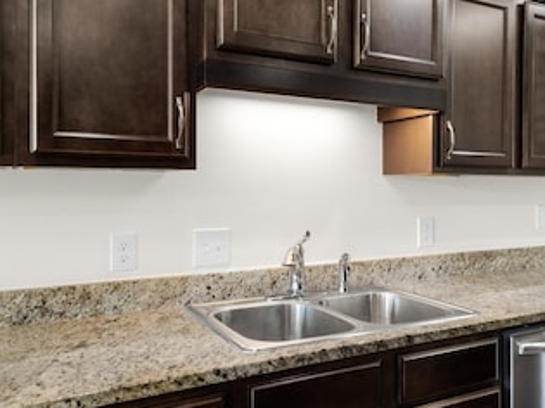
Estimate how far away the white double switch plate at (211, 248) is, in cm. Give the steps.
Edge pixels: (211, 228), (211, 268)
True span ≈ 15.0 cm
Span in the image = 268 - 228 = 40 px
Focal length ≈ 530 px
Depth = focal length * true span / span in the image = 530 * 15.0 / 40 = 198.8 cm
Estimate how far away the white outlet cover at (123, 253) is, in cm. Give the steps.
Edge pixels: (123, 232), (123, 273)
True span ≈ 14.1 cm
Span in the image = 273 - 232 = 41 px
Depth = focal length * true span / span in the image = 530 * 14.1 / 41 = 182.3 cm
